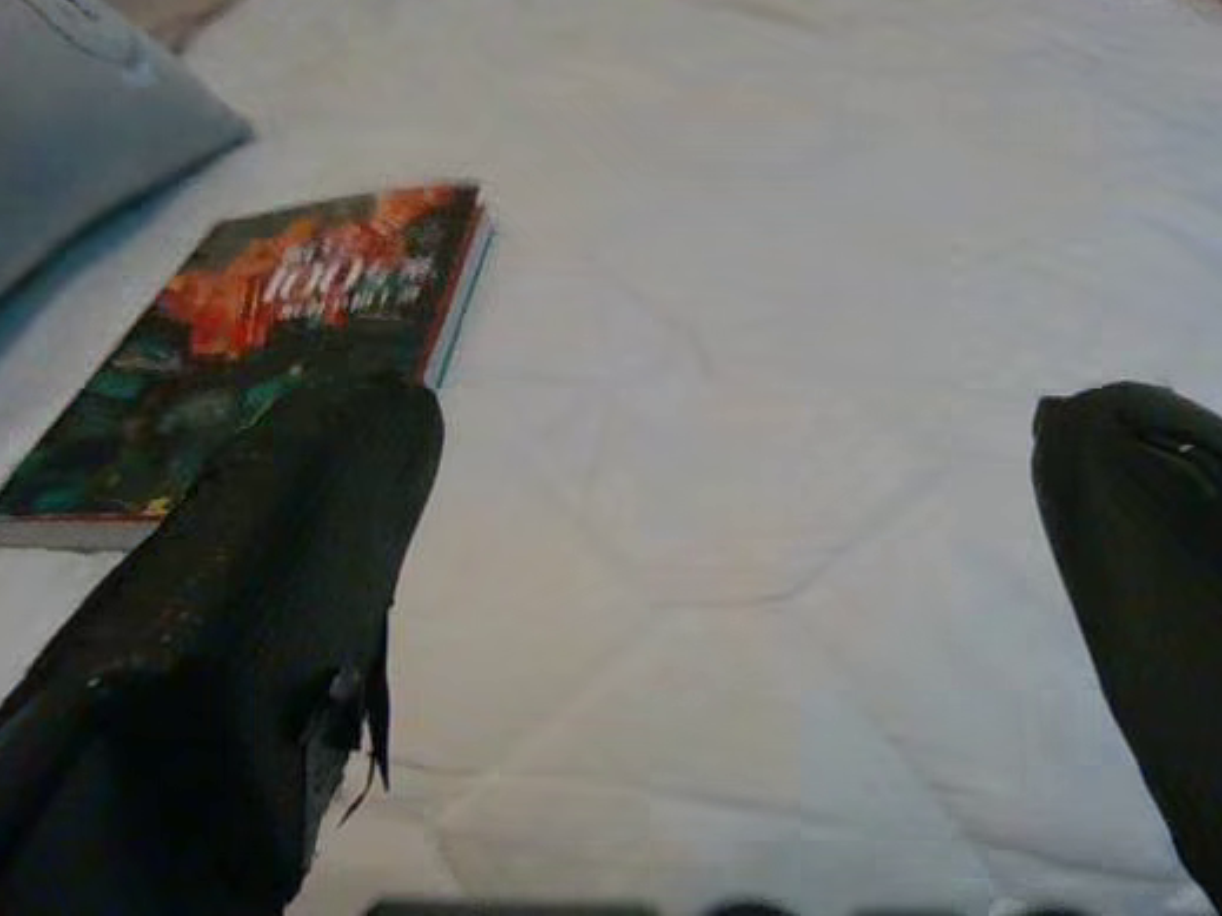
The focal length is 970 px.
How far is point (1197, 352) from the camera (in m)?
0.363
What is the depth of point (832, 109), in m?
0.555
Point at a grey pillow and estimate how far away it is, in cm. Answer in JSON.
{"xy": [45, 114], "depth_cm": 45.2}
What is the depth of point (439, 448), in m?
0.106
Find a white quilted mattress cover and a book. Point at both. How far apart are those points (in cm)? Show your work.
White quilted mattress cover: pixel (862, 163), depth ≈ 50.0 cm
Book: pixel (349, 286), depth ≈ 41.9 cm
Offset in the image plane ≈ 24.9 cm
Depth offset = 50.0 − 41.9 = 8.1 cm
Total distance = √(offset in the image plane² + depth offset²) = √(24.9² + 8.1²) = 26.2 cm
